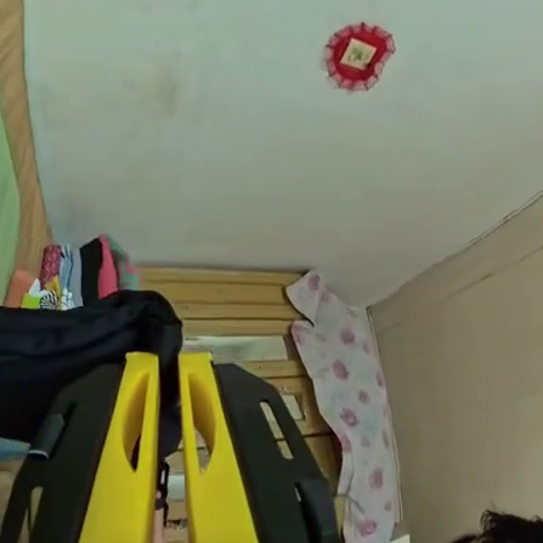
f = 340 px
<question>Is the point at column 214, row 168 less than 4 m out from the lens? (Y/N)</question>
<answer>Y.</answer>
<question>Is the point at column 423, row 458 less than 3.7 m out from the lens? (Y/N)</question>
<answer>Y.</answer>
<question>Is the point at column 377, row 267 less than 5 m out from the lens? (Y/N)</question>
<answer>Y.</answer>
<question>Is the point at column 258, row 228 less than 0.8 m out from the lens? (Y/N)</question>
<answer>N.</answer>
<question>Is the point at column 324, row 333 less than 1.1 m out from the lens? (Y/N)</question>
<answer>N.</answer>
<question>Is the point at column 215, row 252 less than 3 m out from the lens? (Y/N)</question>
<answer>Y.</answer>
